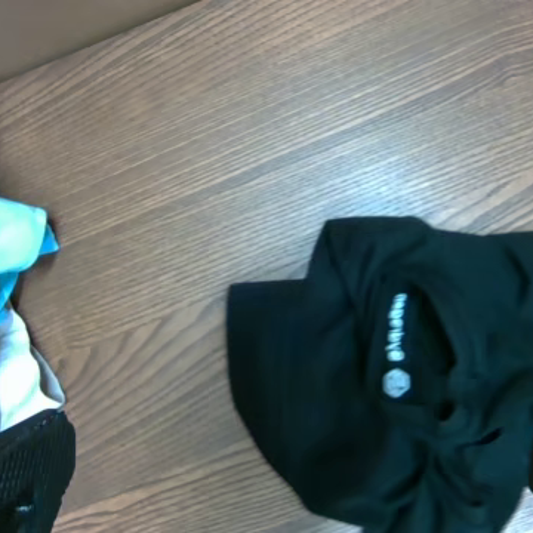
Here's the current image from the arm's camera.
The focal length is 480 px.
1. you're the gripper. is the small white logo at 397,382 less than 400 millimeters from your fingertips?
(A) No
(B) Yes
B
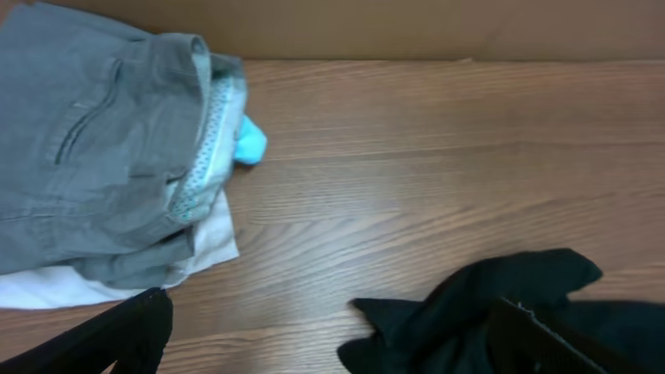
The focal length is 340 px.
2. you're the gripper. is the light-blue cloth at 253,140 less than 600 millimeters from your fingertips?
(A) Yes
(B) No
A
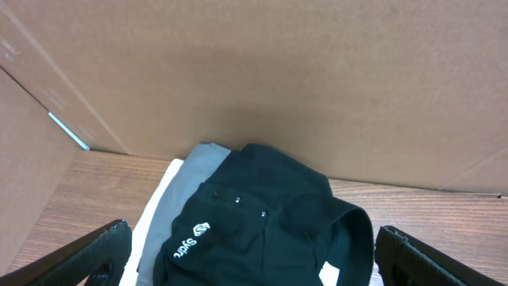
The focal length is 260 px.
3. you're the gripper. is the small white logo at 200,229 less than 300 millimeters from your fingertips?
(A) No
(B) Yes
B
